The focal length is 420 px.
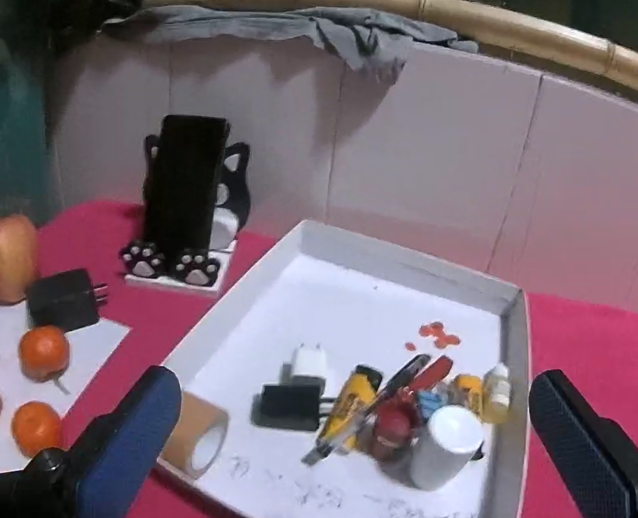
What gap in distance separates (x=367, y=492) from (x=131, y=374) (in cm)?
20.0

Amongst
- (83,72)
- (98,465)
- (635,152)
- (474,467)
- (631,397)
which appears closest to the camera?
(98,465)

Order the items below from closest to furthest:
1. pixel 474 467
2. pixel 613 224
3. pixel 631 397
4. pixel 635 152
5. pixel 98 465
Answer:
pixel 98 465
pixel 474 467
pixel 631 397
pixel 635 152
pixel 613 224

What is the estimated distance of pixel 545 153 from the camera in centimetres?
37.9

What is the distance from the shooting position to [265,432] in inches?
10.98

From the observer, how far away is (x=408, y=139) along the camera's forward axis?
1.334ft

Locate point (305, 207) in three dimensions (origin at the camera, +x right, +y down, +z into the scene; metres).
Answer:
(-0.015, -0.057, 0.468)

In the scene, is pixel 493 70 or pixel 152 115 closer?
pixel 493 70

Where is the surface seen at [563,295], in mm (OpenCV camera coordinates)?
(295, 46, 450)

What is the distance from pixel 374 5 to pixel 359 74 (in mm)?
78

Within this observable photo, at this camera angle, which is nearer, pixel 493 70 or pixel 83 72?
pixel 493 70

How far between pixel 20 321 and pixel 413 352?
0.369 m

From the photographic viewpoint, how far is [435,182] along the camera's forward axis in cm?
42.3

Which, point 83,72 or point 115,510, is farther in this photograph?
point 83,72

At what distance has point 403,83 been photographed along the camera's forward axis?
37.9 cm

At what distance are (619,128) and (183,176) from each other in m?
0.451

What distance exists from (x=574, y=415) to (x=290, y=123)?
0.397 metres

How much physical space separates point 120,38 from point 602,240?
0.604 meters

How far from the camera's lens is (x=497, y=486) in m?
0.242

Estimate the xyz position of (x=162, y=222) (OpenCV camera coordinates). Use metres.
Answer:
(-0.154, -0.035, 0.394)

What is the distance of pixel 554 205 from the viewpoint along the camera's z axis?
0.403m

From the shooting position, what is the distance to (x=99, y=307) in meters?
0.359

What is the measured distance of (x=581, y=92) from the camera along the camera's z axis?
13.31 inches
